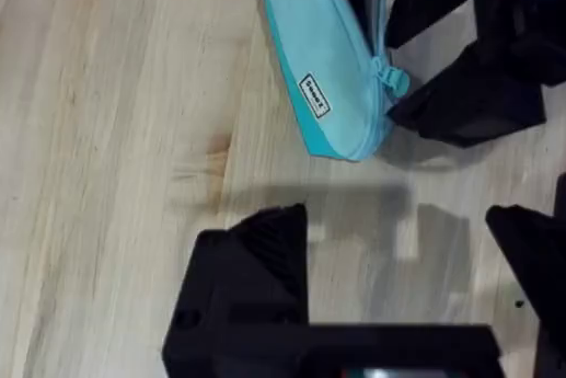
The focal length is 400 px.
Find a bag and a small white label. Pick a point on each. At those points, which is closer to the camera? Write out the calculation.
Bag: pixel (346, 86), depth ≈ 27.9 cm
Small white label: pixel (316, 100), depth ≈ 30.9 cm
Depths: 27.9 < 30.9
Answer: bag
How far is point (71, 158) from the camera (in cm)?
35.2
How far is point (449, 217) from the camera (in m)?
0.346
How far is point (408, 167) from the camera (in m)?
0.349
